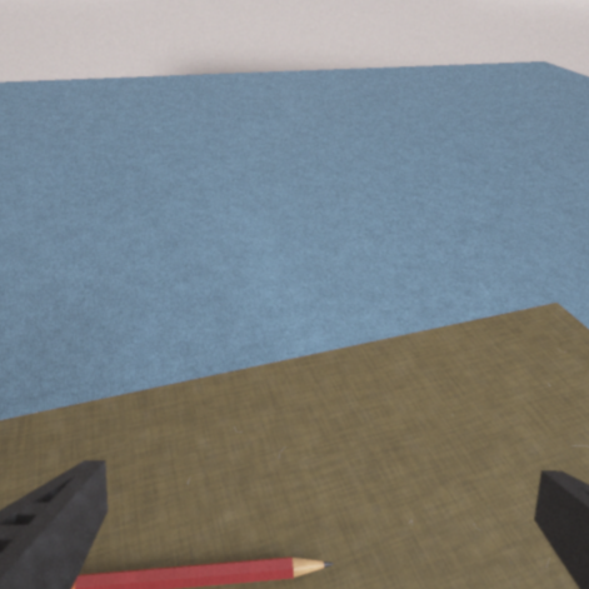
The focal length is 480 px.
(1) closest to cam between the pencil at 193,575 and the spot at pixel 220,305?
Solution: the pencil at 193,575
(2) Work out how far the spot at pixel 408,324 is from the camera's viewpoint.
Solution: about 1.73m
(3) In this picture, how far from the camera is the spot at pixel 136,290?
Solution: about 1.78m
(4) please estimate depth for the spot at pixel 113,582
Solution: about 0.18m
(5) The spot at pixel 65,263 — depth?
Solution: about 1.89m
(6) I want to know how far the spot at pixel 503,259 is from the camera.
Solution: about 2.10m
